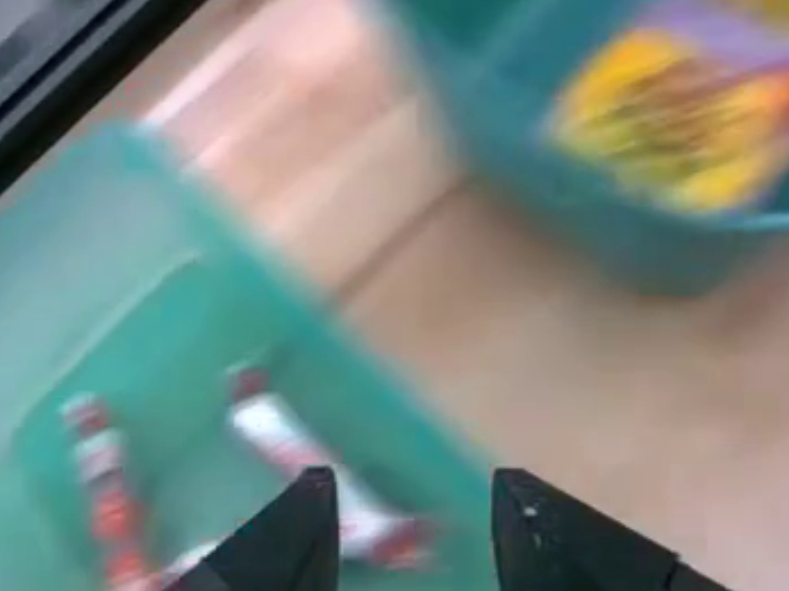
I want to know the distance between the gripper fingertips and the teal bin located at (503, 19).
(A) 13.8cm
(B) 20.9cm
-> (B)
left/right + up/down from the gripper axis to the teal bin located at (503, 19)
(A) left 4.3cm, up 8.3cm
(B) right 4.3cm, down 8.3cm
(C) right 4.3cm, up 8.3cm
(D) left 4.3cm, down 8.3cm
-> (C)
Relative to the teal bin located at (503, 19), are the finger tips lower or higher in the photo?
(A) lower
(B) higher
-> (A)
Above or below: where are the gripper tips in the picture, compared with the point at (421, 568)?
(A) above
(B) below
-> (A)
